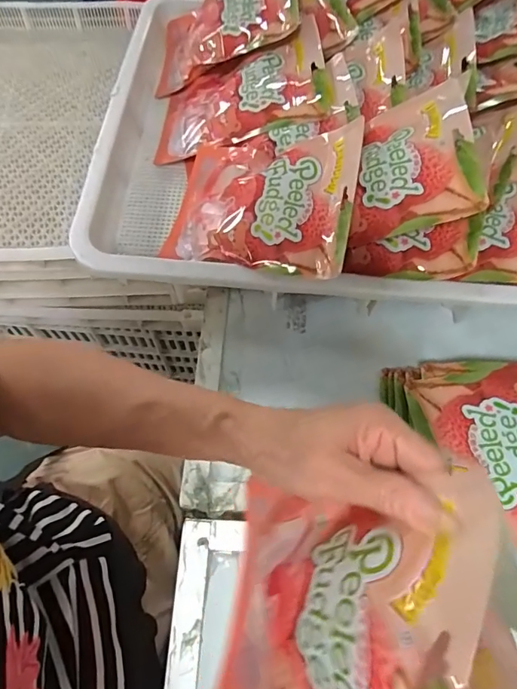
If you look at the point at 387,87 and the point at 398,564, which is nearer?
the point at 398,564

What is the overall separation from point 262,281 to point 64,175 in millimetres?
440

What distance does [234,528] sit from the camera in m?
0.400

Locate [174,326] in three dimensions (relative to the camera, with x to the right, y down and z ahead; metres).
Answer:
(-0.139, -0.029, 0.734)

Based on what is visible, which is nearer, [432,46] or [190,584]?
[190,584]

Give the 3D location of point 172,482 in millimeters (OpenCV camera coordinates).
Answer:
(-104, 167, 540)

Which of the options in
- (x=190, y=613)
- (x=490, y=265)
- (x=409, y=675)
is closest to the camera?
(x=409, y=675)

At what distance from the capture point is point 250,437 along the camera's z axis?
25.4 centimetres

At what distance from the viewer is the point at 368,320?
48.1 cm

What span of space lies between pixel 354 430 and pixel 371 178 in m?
0.286

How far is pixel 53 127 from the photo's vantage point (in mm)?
719

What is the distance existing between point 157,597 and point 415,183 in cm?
46.7

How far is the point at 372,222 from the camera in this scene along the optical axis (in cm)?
41.9

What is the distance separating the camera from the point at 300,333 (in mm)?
491

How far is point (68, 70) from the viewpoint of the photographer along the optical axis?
2.564ft

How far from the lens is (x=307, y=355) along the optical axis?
0.485 m

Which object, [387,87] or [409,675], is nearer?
[409,675]

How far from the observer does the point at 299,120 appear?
0.488 m

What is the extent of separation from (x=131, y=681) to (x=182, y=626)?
6.5cm

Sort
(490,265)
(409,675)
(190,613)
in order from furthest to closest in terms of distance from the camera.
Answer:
(490,265)
(190,613)
(409,675)

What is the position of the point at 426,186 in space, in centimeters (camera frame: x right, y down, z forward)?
(15.1, -14.2, 39.9)

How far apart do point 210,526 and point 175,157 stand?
0.431 m

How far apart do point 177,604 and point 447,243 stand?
0.396 metres
